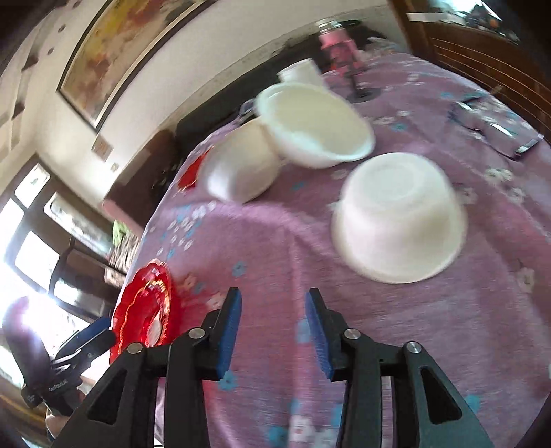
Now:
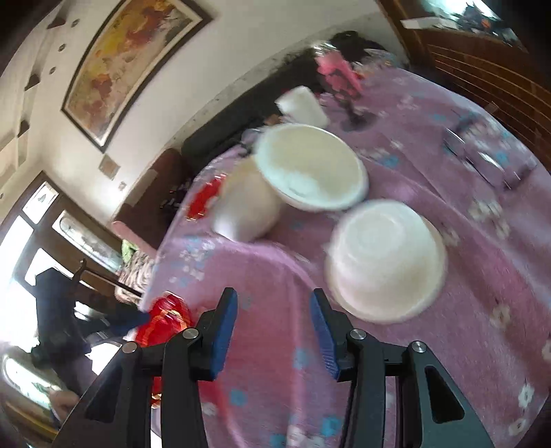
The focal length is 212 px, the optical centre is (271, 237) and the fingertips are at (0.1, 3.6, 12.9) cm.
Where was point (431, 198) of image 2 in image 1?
[443, 158]
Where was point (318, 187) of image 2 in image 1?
[323, 144]
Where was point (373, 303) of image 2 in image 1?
[388, 261]
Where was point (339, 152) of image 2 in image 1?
[346, 112]
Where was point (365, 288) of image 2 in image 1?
[379, 245]
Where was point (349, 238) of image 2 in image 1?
[359, 191]
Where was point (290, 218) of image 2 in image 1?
[290, 180]
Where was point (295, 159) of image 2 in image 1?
[299, 115]
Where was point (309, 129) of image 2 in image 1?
[313, 90]
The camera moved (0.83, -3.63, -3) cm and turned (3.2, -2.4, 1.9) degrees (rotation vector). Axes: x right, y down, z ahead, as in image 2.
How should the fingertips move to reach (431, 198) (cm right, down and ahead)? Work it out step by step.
In image 1: (443, 158)
Lens distortion: too large to triangulate
Estimated depth ≈ 17.7 cm
Right of the camera ≈ 17.2 cm
Down from the camera ≈ -4.3 cm
Offset = (right, down, depth) − fingertips = (17.2, -4.3, 17.7) − (0.1, 3.6, 12.9) = (17.1, -7.9, 4.8) cm
Between the fingers? no
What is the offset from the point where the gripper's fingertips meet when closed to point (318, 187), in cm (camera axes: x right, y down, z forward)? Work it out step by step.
In image 1: (323, 144)
Lens distortion: too large to triangulate
Estimated depth ≈ 27.8 cm
Right of the camera ≈ 6.3 cm
Down from the camera ≈ -6.9 cm
Offset = (right, down, depth) − fingertips = (6.3, -6.9, 27.8) − (0.1, 3.6, 12.9) = (6.2, -10.5, 14.9) cm
Between the fingers? no
